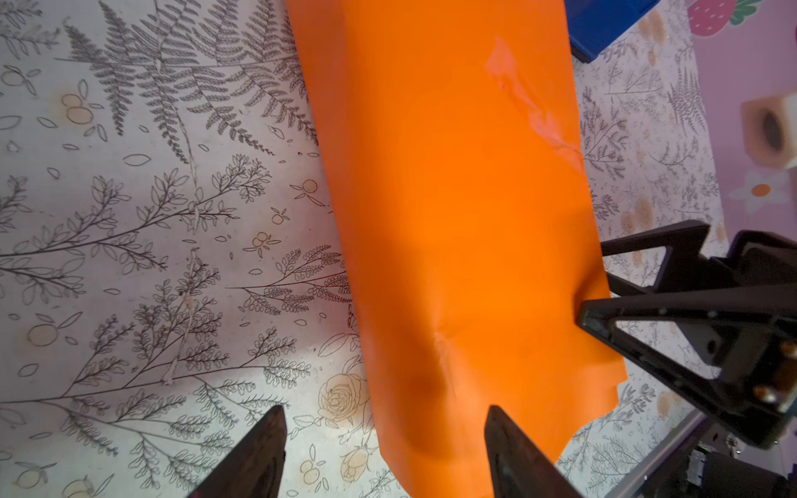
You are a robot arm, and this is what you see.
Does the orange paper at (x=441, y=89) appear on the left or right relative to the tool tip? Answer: Confirmed: right.
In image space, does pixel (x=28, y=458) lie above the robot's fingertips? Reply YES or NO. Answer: NO.
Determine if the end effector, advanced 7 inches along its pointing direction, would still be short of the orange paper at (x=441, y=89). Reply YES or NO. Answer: NO
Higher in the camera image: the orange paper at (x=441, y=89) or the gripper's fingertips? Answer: In the camera image, the orange paper at (x=441, y=89) appears higher than the gripper's fingertips.
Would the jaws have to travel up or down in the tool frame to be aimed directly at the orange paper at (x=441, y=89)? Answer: It's up.
